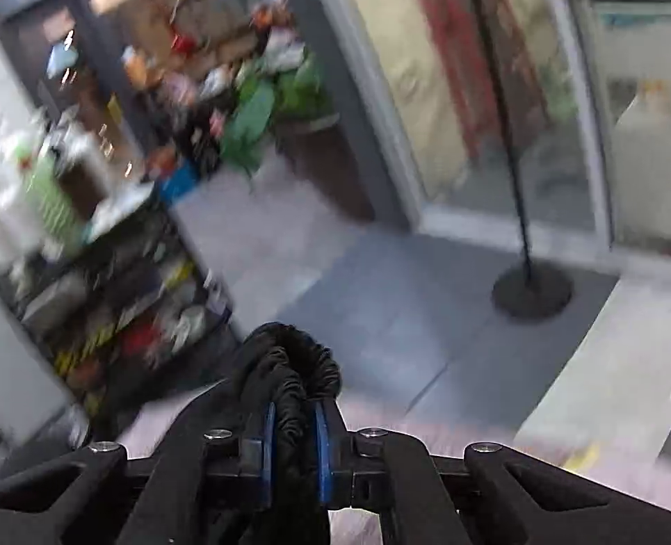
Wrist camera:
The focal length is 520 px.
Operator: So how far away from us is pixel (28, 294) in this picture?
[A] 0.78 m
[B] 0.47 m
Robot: A
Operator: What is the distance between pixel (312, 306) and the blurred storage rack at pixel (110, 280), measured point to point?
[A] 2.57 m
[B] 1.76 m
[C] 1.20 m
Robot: C
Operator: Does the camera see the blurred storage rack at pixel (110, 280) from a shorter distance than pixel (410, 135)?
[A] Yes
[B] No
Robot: A
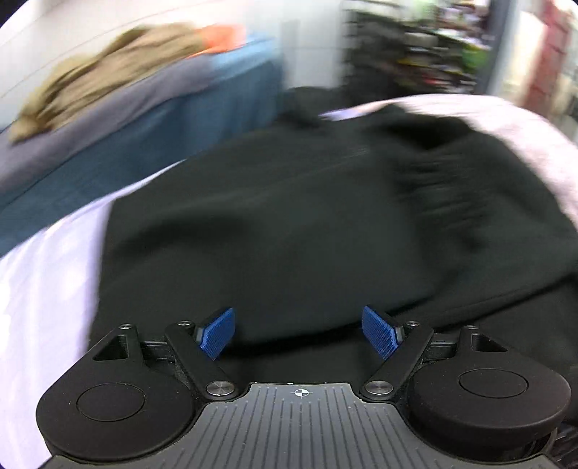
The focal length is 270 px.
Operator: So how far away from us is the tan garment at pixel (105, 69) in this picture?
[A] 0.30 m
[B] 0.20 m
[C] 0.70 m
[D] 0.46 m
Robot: D
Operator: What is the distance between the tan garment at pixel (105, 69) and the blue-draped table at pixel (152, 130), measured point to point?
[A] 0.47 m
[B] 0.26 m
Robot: B
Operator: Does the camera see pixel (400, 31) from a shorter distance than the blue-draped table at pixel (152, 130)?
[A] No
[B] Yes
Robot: A
